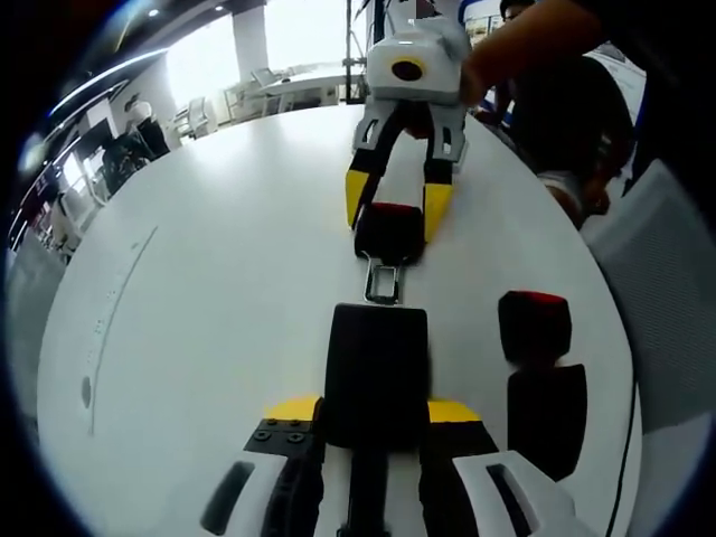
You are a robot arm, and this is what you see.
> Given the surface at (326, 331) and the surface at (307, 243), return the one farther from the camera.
surface at (307, 243)
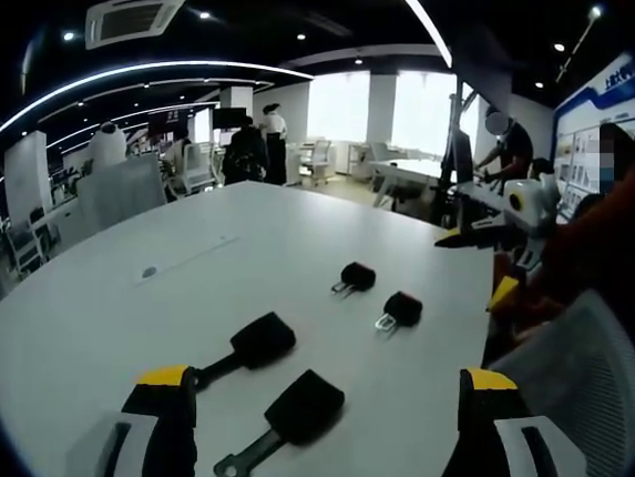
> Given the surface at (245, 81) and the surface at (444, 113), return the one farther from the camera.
surface at (245, 81)
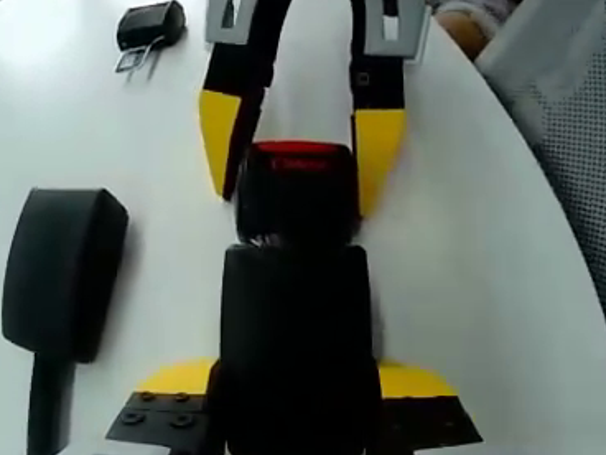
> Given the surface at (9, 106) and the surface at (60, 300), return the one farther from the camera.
surface at (9, 106)
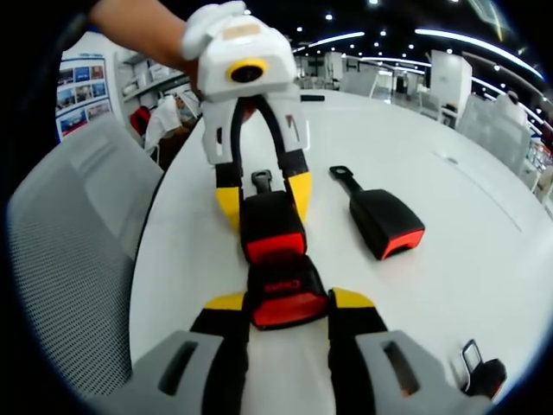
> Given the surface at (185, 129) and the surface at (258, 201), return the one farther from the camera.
surface at (185, 129)
